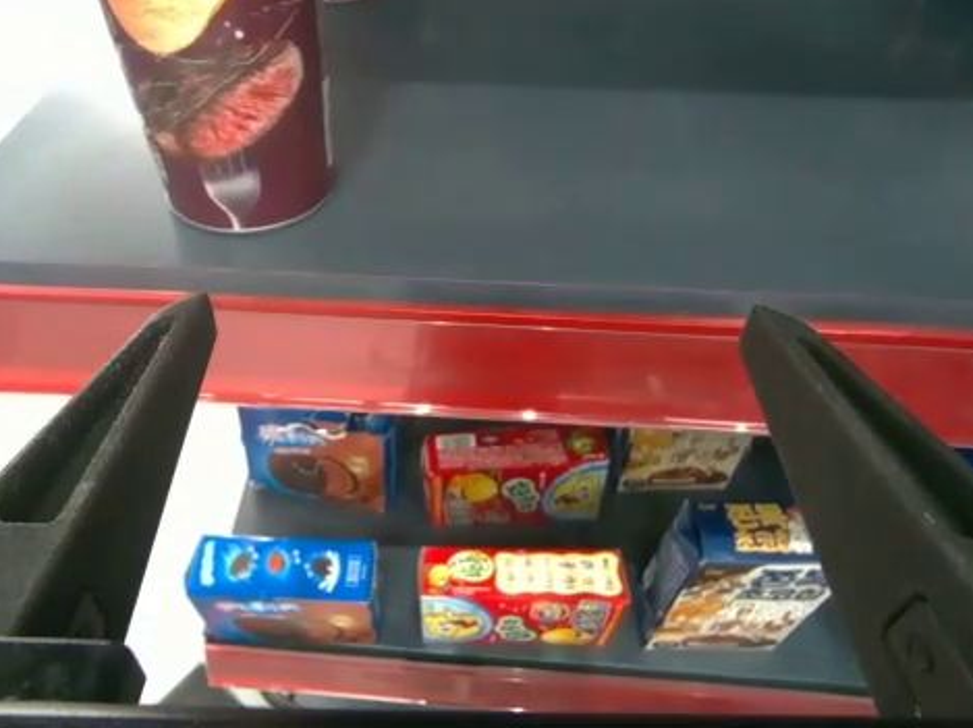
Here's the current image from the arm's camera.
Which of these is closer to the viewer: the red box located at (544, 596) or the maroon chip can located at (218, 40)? maroon chip can
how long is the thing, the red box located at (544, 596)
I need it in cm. 13.1
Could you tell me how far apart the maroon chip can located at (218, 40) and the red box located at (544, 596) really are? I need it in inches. 14.3
